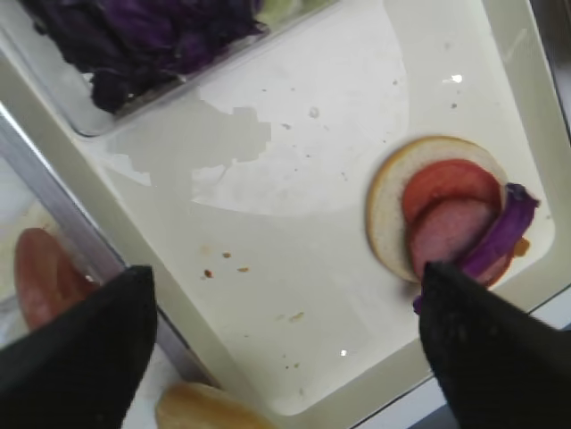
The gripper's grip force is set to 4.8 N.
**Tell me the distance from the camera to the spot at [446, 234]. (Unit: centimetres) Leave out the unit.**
24.9

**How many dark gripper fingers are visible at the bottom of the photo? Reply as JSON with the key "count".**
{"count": 2}

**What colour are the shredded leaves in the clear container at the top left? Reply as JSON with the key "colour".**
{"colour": "purple"}

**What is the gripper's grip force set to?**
4.8 N

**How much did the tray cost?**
The photo doesn't show what the tray cost, so I can't tell.

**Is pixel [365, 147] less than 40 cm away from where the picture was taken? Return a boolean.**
true

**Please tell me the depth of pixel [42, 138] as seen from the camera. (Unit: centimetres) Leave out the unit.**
20.3

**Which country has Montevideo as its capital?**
Uruguay

